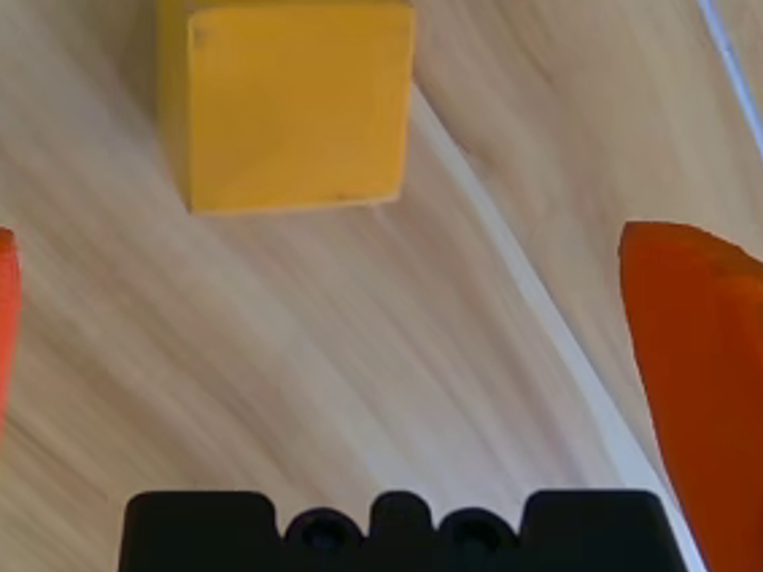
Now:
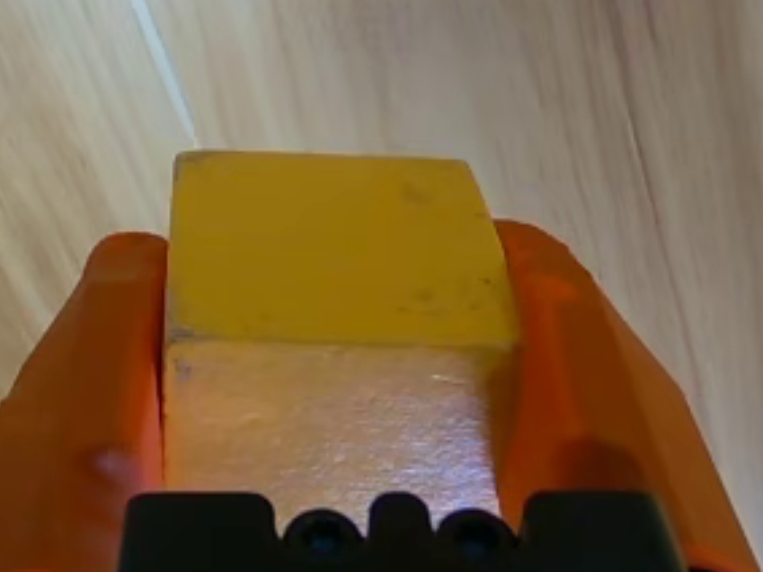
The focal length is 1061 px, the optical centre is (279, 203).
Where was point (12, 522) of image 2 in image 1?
on the gripper
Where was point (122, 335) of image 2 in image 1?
on the gripper
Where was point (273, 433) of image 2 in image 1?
out of view
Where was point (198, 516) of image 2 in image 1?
on the gripper
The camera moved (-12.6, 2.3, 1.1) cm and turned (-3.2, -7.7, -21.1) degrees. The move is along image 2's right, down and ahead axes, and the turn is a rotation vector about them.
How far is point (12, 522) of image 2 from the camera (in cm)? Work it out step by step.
Same point in image 1: it moves with the camera, so can't triangulate
Depth ≈ 9.7 cm
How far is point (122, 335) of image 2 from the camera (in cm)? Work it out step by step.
Same point in image 1: it moves with the camera, so can't triangulate
Depth ≈ 12.3 cm
